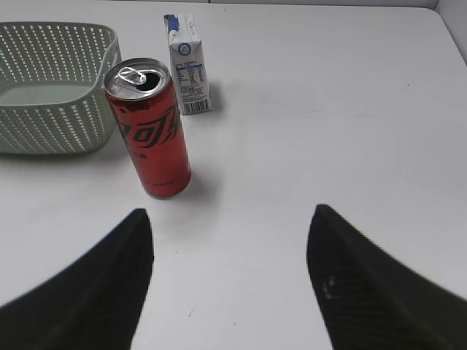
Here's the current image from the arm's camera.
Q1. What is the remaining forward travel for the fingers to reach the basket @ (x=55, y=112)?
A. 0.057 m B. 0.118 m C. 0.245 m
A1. C. 0.245 m

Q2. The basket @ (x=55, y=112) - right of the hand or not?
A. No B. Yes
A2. A. No

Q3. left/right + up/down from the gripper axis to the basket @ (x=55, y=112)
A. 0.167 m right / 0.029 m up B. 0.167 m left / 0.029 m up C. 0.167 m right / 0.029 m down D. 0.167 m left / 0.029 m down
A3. D. 0.167 m left / 0.029 m down

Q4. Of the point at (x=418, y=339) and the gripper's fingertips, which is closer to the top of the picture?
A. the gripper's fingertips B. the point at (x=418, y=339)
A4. A. the gripper's fingertips

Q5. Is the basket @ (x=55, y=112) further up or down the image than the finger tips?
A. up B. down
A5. A. up

